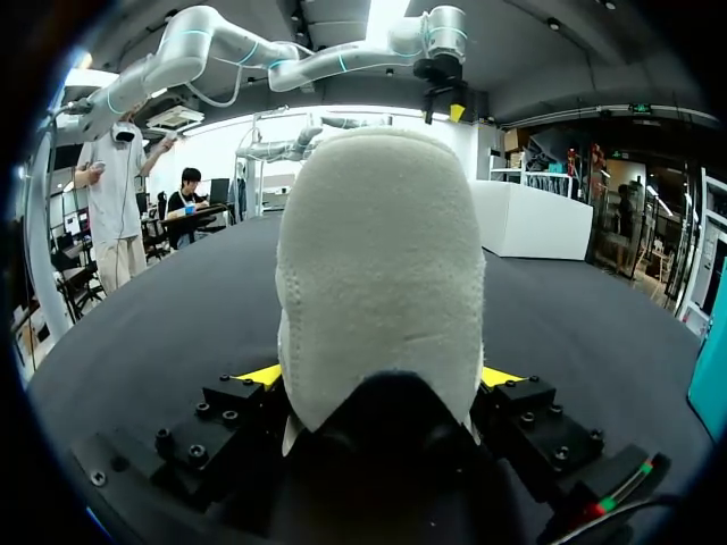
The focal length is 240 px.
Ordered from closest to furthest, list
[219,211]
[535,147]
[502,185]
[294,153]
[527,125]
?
1. [502,185]
2. [294,153]
3. [219,211]
4. [535,147]
5. [527,125]

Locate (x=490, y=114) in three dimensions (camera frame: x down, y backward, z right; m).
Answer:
(-3.548, -3.813, 2.346)

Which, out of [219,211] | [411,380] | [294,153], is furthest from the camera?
[219,211]

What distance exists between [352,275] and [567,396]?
0.16 meters

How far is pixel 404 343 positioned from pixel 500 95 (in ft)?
17.91

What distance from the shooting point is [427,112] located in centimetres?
47.3

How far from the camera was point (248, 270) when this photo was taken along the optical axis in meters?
0.29

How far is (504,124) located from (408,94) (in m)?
2.15

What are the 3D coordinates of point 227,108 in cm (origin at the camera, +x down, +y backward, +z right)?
(-356.6, -322.5, -318.5)

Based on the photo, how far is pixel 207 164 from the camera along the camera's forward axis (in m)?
3.62

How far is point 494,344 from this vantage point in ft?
0.56

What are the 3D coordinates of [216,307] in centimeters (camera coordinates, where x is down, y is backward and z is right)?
(2.8, -19.8, -16.5)

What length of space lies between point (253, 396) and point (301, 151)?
5.836 ft

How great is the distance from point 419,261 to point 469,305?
0.065 feet

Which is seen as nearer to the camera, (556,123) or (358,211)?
(358,211)

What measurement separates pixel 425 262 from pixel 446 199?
2.0 centimetres

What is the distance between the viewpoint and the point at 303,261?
0.07 meters

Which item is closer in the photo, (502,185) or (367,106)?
(502,185)

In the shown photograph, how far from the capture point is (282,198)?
3964 mm

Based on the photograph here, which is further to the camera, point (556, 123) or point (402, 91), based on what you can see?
point (402, 91)

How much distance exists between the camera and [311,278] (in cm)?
6.4

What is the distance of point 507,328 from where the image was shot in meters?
0.19

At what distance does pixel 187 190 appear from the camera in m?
1.66
